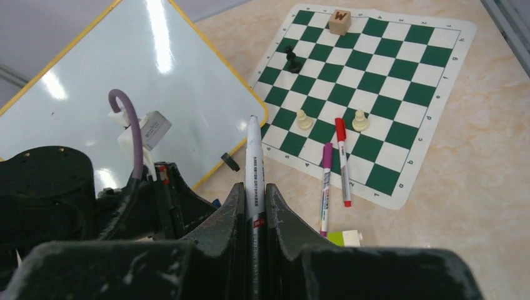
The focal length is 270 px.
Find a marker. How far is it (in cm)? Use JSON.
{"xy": [339, 122], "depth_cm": 42.8}
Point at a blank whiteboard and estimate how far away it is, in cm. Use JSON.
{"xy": [142, 53], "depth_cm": 39.8}
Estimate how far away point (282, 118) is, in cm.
47.7
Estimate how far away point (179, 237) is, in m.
0.30
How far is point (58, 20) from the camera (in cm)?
66.5
